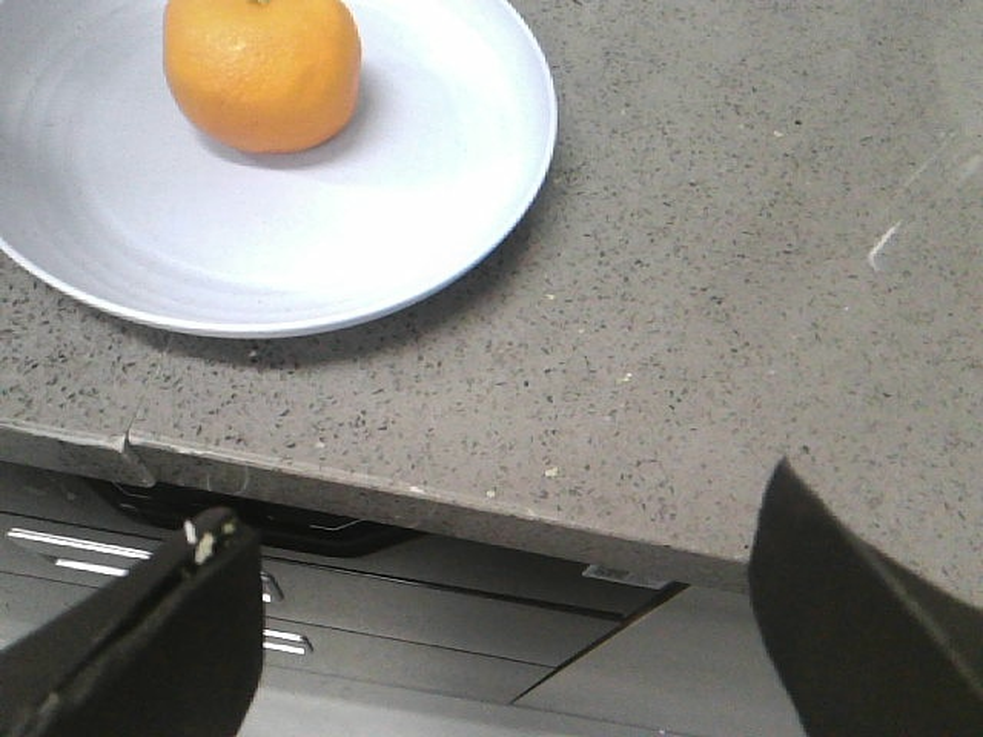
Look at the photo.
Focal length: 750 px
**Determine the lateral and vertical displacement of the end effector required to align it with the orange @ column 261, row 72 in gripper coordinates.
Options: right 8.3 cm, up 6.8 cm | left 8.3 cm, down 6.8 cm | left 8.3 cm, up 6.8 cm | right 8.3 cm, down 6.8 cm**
left 8.3 cm, up 6.8 cm

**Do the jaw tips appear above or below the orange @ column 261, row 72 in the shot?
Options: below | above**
below

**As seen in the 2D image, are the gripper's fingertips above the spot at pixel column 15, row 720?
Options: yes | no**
yes

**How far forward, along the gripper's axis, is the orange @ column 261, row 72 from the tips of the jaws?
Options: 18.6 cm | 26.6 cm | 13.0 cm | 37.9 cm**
18.6 cm

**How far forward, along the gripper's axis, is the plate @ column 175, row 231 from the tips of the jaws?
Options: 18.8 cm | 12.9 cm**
18.8 cm

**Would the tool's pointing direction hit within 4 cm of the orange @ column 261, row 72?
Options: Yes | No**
No

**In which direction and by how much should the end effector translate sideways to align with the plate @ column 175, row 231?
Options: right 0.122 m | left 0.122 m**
left 0.122 m

